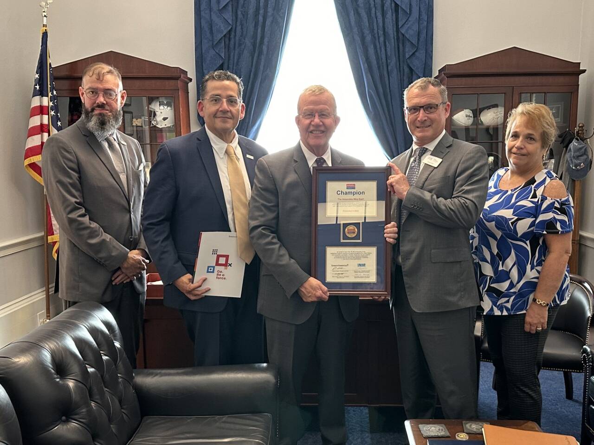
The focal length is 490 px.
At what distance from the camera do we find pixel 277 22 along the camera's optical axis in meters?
4.37

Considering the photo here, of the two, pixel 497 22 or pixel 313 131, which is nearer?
pixel 313 131

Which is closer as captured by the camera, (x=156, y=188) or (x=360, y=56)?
(x=156, y=188)

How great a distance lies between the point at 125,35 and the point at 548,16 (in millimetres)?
3787

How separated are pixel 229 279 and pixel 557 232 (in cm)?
133

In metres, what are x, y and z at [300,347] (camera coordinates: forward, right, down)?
(2.04, 0.02, 0.52)

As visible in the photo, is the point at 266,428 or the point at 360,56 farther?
the point at 360,56

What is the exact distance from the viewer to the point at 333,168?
76.9 inches

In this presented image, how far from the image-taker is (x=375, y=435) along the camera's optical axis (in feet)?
8.01

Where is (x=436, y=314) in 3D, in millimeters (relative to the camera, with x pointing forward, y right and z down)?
(1944, 552, 361)

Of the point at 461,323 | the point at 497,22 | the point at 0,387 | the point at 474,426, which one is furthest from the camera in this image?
the point at 497,22

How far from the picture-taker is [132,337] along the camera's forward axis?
7.67 feet

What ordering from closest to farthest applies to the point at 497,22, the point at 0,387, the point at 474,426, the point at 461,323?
the point at 0,387 < the point at 474,426 < the point at 461,323 < the point at 497,22

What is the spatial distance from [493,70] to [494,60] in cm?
8

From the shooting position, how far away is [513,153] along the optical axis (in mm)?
2021

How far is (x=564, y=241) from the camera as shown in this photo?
1.95 metres

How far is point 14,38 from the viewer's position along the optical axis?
348 centimetres

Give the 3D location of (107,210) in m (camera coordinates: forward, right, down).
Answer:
(2.21, -0.85, -0.06)

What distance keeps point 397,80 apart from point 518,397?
10.1 feet

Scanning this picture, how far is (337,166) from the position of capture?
205cm

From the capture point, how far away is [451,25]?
4402 mm

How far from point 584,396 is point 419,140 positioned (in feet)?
4.25

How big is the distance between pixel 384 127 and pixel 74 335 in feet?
11.5
